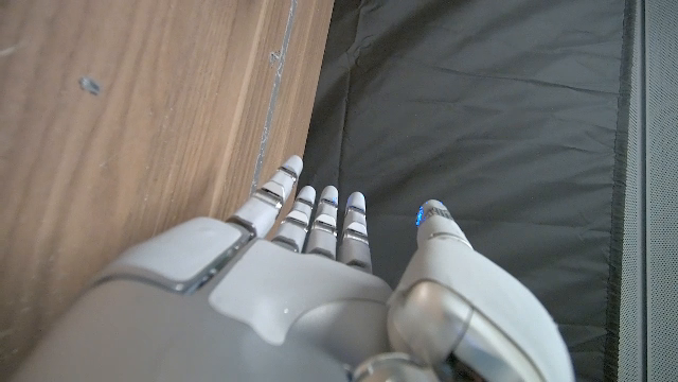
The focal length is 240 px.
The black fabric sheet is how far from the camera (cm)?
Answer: 62.8
